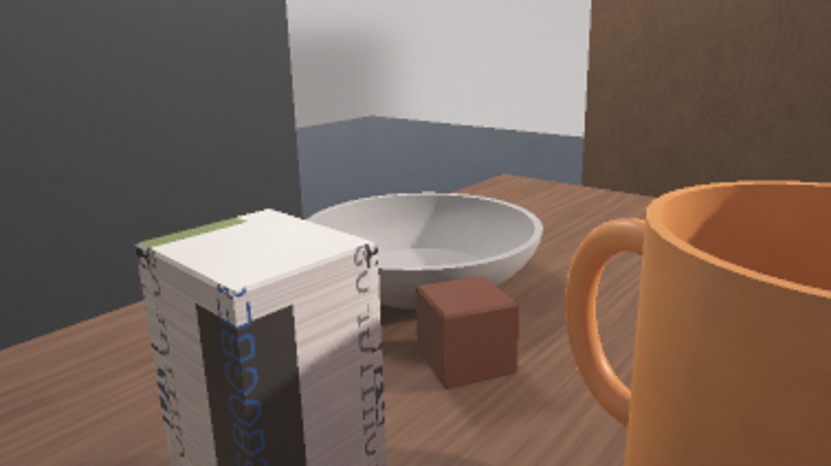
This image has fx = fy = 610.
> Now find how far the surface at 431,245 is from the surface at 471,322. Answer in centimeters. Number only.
15.0
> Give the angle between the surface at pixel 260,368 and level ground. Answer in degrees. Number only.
90
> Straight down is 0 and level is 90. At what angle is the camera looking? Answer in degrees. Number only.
71
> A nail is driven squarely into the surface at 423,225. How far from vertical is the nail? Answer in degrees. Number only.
47
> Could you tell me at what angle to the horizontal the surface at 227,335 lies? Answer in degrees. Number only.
90
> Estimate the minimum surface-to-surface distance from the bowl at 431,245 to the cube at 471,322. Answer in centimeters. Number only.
0.8
